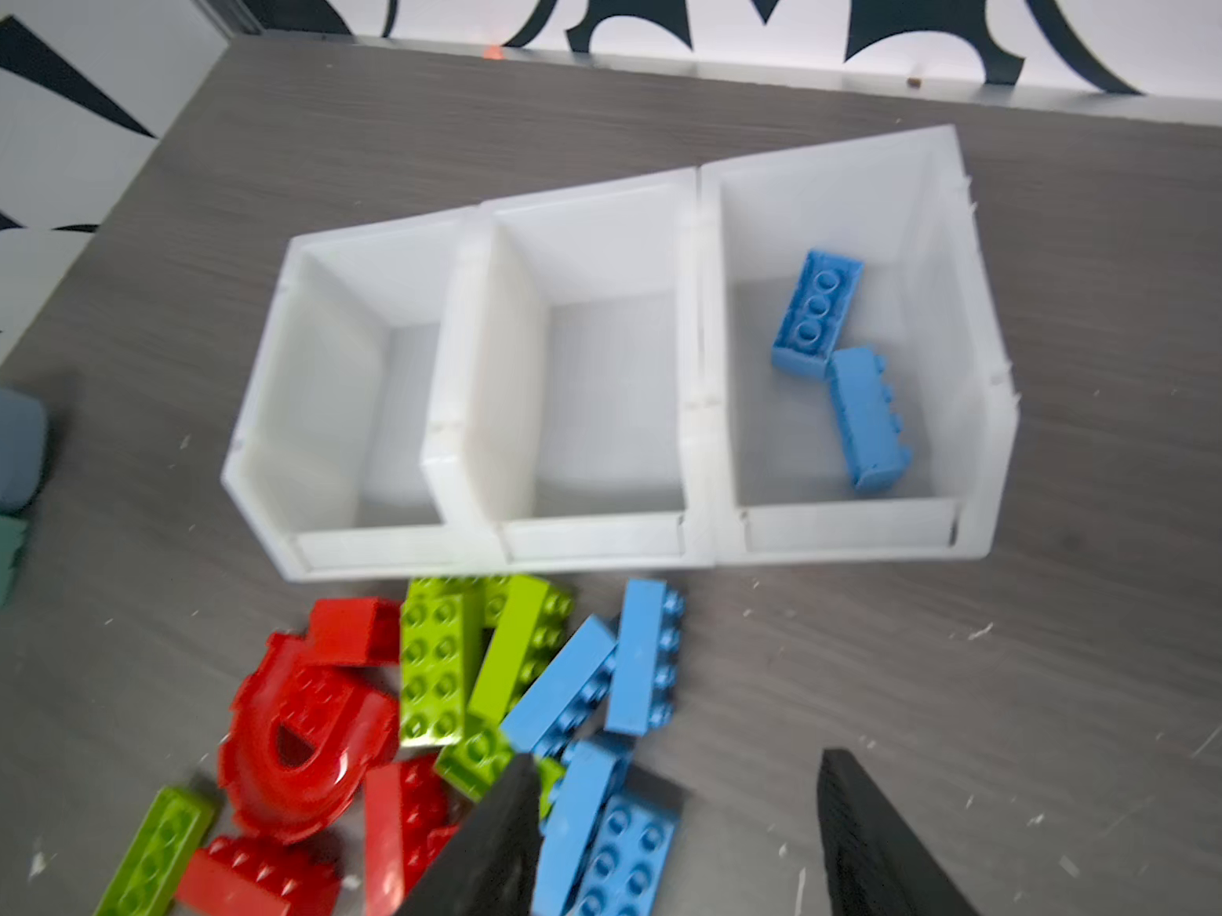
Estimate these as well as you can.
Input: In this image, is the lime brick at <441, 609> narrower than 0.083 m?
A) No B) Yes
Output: B) Yes
